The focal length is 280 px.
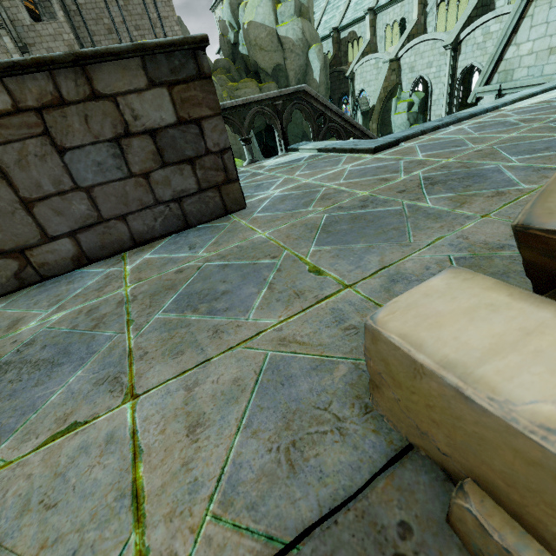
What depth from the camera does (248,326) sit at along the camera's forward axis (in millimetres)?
1469

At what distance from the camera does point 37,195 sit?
2.40 meters

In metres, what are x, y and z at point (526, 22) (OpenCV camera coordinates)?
(7.71, -7.92, 8.61)

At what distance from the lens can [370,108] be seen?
1079 inches

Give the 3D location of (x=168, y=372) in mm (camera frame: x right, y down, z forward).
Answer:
(-512, 442, 1305)

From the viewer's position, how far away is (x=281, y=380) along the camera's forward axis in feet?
3.73

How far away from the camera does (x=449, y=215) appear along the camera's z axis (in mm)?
2066

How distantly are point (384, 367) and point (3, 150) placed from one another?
3128 mm

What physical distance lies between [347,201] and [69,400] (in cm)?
263

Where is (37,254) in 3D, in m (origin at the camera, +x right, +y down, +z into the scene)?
(-2.21, -0.22, 2.56)

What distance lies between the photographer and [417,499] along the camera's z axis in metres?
0.70

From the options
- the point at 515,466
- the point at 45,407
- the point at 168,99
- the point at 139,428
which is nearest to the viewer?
the point at 515,466

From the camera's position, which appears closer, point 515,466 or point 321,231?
point 515,466

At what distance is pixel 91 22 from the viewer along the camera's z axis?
24203 millimetres

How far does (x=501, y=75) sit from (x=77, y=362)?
46.4 ft

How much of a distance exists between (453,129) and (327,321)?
5.27 metres

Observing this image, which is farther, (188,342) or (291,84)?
(291,84)

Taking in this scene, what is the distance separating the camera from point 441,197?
239 cm

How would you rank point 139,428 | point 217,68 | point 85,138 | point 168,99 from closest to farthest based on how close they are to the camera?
point 139,428, point 85,138, point 168,99, point 217,68

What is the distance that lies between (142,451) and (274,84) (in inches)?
1485

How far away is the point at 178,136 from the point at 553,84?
28.4 feet

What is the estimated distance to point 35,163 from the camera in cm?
232

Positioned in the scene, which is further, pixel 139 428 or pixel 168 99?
pixel 168 99
